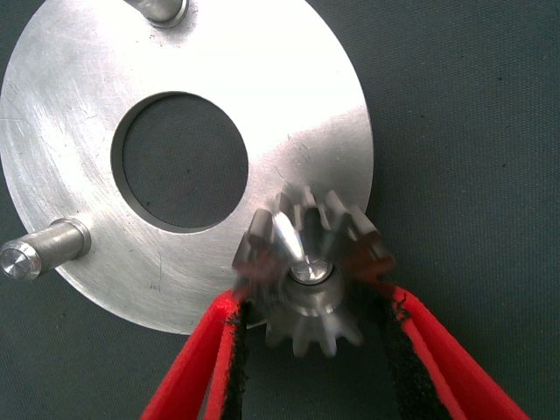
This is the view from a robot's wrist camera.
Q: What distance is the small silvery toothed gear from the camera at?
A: 3.4 in
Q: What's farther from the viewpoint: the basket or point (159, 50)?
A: Basket not found
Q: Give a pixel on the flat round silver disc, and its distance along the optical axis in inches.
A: (297, 105), 4.4 in
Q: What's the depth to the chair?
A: No chair in this image
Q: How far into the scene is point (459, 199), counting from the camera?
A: 4.8 in
